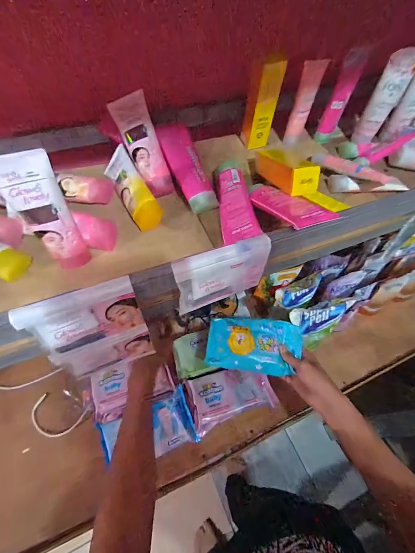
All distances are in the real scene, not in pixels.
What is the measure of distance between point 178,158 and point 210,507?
135.1cm

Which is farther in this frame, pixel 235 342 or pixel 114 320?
pixel 235 342

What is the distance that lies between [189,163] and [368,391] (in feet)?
2.756

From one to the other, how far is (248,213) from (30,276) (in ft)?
1.020

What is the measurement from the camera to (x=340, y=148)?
20.31 inches

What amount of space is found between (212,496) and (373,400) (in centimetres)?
81.0

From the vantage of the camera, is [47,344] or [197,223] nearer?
[47,344]

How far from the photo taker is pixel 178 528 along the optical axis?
1.099 m

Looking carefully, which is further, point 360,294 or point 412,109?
point 360,294

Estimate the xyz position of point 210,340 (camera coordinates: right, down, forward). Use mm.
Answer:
(6, 132, 554)

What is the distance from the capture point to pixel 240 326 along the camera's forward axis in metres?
0.547

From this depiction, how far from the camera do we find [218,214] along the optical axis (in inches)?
16.33

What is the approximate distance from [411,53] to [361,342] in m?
0.642

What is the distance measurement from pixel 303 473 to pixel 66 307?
1395 millimetres

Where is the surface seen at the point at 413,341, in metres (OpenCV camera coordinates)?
(0.633, 0.201, 0.827)

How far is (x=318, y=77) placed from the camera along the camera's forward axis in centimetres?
44.4

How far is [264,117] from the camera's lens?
46.4 centimetres

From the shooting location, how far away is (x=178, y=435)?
1.761 feet

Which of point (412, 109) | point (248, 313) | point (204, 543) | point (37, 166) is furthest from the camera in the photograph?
point (204, 543)

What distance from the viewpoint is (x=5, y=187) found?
0.846 feet

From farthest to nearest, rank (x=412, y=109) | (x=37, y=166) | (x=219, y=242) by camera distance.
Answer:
(x=412, y=109)
(x=219, y=242)
(x=37, y=166)

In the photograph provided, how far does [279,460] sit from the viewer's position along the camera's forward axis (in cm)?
124.8

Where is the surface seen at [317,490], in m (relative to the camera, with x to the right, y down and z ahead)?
(0.476, 0.929, 1.163)
